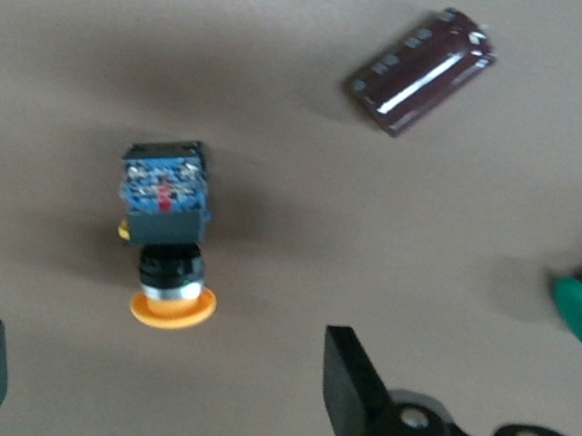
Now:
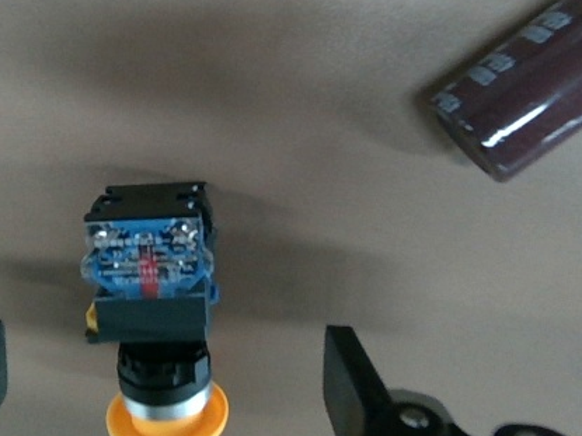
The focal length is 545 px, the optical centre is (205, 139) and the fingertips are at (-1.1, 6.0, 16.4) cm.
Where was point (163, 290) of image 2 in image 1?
[173, 207]
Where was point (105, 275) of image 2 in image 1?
[135, 196]
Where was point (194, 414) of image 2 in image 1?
[191, 298]
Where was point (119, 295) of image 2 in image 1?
[144, 210]
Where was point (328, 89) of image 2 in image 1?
[283, 79]
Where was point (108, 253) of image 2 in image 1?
[137, 181]
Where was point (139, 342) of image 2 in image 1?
[156, 244]
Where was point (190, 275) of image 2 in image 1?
[191, 196]
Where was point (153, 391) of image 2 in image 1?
[164, 278]
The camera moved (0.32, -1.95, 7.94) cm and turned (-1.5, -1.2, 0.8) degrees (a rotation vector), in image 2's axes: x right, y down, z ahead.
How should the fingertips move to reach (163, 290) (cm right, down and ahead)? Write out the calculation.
Match in image 1: (173, 207)
Lens distortion: small
Without the rotation = (173, 207) rotated by (1.5, 1.2, -0.8) degrees = (185, 193)
Parallax in y = 193 - 290 = -97 px
Pixels from centre = 193 - 139 = 54 px
Depth = (focal length × move down - pixels from centre × move ahead) / parallax = (545 × (-1.95) - 54 × 7.94) / (-97) = (-1062.75 - 428.76) / (-97) = -1491.51 / (-97) = 15.4 cm
Right of the camera = (x - centre x) × depth / focal length = (163 - 205) × 15.4 / 545 = -1.2 cm
Down from the camera = (y - centre y) × depth / focal length = (290 - 139) × 15.4 / 545 = 4.3 cm
Offset = (right, down, depth) - fingertips = (-1.2, 4.3, 15.4) - (-1.1, 6.0, 16.4) = (-0.1, -1.7, -1.0) cm
Is that point where the fingertips would close? no
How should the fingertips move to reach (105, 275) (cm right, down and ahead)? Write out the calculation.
Match in image 1: (135, 196)
Lens distortion: small
Without the rotation = (135, 196) rotated by (1.5, 1.2, -0.8) degrees = (147, 182)
Parallax in y = 182 - 275 = -93 px
Pixels from centre = 182 - 139 = 43 px
Depth = (focal length × move down - pixels from centre × move ahead) / parallax = (545 × (-1.95) - 43 × 7.94) / (-93) = (-1062.75 - 341.42) / (-93) = -1404.17 / (-93) = 15.1 cm
Right of the camera = (x - centre x) × depth / focal length = (105 - 205) × 15.1 / 545 = -2.8 cm
Down from the camera = (y - centre y) × depth / focal length = (275 - 139) × 15.1 / 545 = 3.8 cm
Offset = (right, down, depth) - fingertips = (-2.8, 3.8, 15.1) - (-1.1, 6.0, 16.4) = (-1.7, -2.2, -1.3) cm
Is that point where the fingertips would close? no
